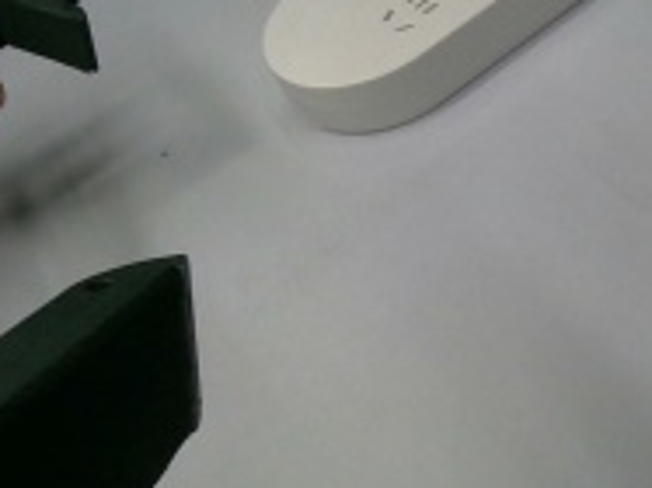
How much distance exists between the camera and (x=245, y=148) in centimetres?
37.1

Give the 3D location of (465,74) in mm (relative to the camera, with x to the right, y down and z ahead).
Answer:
(61, -74, 325)

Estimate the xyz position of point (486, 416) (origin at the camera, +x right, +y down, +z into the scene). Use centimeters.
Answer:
(5.2, 5.6, 24.0)

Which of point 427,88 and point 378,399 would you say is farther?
point 427,88

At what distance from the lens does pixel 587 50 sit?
31.2 cm

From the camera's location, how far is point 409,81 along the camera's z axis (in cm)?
31.6

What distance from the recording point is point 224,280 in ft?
1.072

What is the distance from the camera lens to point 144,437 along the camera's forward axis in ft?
0.289

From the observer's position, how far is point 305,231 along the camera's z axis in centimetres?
32.3

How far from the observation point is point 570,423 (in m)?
0.226

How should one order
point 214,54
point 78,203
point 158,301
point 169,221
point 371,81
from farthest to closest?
point 214,54 → point 78,203 → point 169,221 → point 371,81 → point 158,301

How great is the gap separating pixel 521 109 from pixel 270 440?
0.164 metres

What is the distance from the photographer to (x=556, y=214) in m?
0.272

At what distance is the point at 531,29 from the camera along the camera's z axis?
0.327 meters

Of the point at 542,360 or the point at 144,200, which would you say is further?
the point at 144,200

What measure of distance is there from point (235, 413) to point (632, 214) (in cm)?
16.0

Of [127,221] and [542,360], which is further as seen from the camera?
[127,221]

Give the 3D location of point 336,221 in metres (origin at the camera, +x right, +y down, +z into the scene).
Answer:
(0.005, -0.009, 0.318)

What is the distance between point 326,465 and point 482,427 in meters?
0.054

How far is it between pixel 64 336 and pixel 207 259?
25.9 centimetres

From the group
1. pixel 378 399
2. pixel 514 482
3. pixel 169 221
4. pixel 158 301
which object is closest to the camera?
pixel 158 301

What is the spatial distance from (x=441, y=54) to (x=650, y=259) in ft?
0.415

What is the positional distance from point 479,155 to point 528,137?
21 mm
